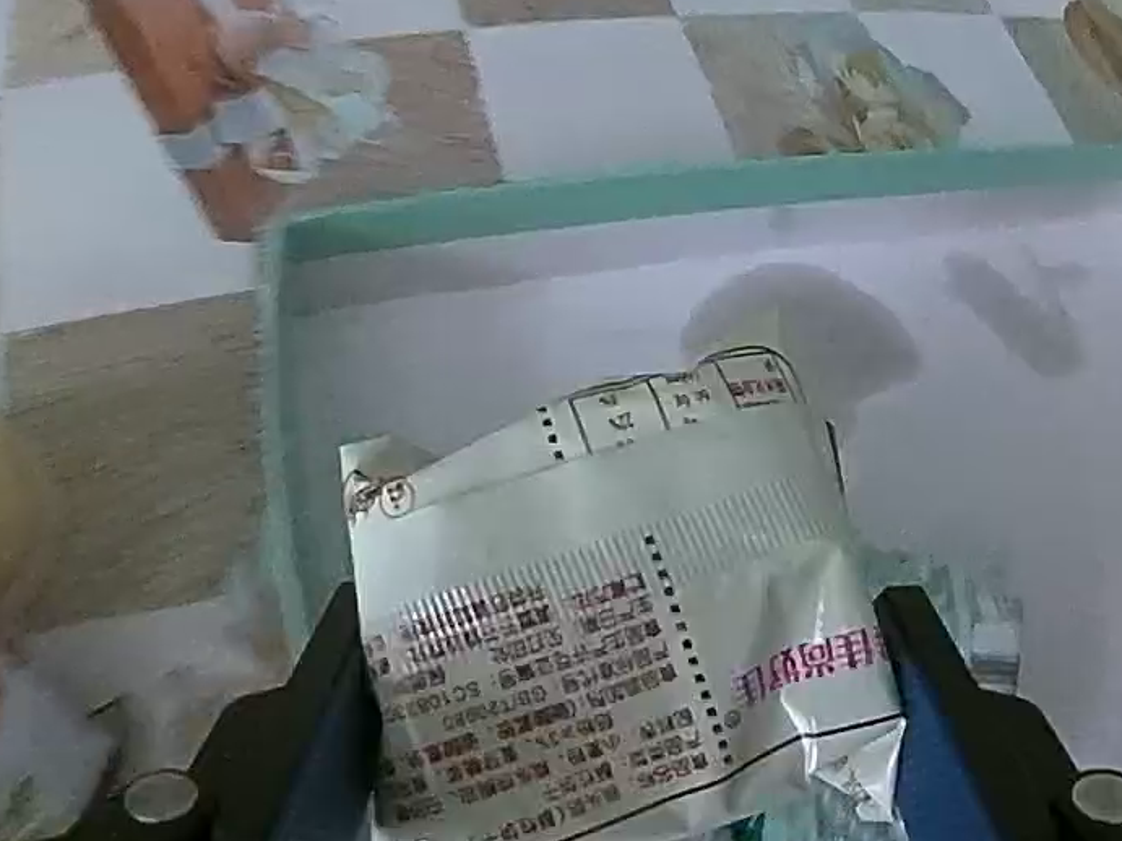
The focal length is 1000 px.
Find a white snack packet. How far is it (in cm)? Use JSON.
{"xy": [612, 609], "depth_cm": 10.0}
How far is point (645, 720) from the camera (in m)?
0.10
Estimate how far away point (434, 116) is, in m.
0.24
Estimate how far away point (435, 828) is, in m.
0.09
